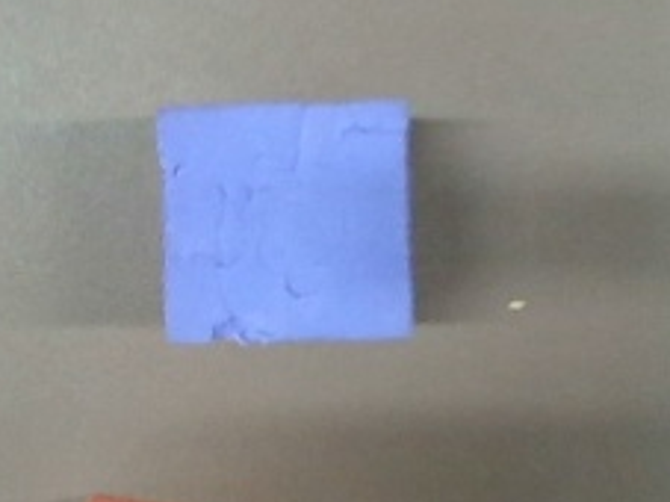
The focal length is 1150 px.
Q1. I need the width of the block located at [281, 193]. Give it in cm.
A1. 6.0 centimeters.

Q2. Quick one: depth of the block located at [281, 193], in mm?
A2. 283 millimeters.

